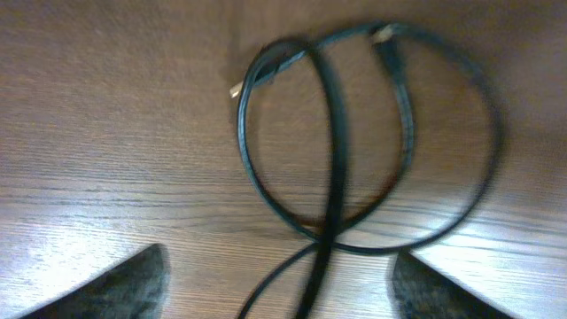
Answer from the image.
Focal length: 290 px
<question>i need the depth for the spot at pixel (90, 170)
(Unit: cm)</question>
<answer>20.4</answer>
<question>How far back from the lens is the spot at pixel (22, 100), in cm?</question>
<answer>19.1</answer>
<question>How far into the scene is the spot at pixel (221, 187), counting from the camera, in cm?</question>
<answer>20.7</answer>
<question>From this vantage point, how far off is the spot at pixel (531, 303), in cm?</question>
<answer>23.1</answer>
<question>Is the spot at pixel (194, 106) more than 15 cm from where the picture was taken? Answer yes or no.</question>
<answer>yes</answer>
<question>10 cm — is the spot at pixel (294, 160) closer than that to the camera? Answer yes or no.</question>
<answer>no</answer>
